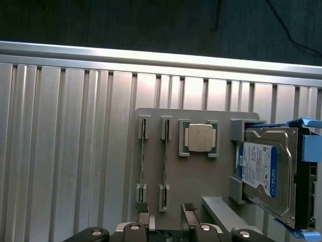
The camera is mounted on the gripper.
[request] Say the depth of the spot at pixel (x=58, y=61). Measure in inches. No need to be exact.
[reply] Roughly 14 inches.
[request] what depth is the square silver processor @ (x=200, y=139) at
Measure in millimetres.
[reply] It's roughly 347 millimetres from the lens.
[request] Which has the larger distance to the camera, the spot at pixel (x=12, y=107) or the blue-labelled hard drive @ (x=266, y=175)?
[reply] The spot at pixel (x=12, y=107), it's more distant.
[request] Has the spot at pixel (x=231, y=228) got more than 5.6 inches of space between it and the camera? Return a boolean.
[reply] true
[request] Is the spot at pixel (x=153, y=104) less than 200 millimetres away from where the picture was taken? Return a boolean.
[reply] false
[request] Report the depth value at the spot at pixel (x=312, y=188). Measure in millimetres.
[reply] It's about 217 millimetres away.
